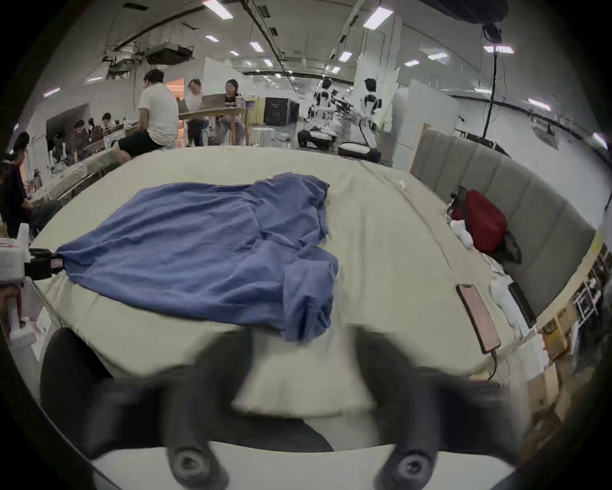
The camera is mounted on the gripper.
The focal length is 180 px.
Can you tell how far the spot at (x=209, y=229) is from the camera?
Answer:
Approx. 0.324 meters.
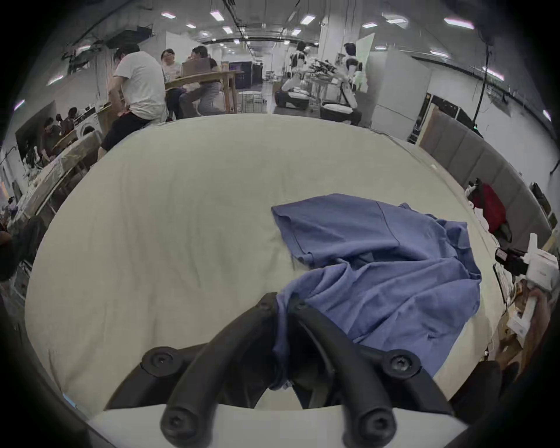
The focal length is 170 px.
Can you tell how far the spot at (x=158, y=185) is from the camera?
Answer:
Approx. 0.316 meters.
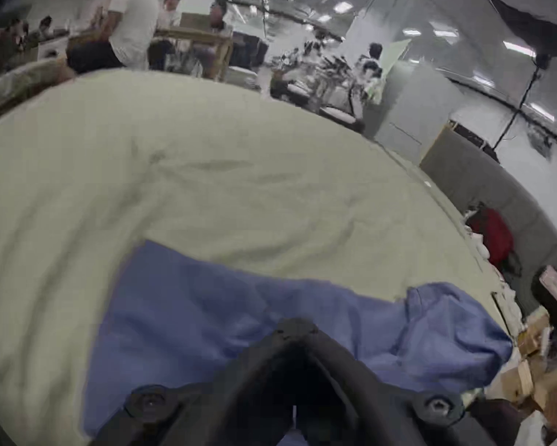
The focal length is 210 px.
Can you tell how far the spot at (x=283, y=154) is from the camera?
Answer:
Approx. 0.411 meters.
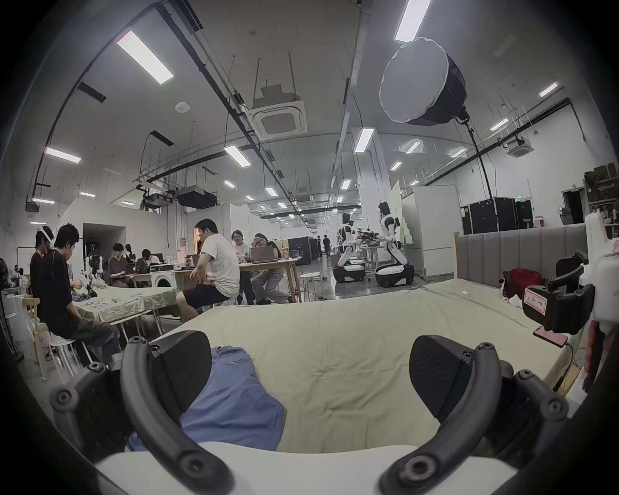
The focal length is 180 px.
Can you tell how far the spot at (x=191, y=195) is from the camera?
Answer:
Approx. 5.646 meters.
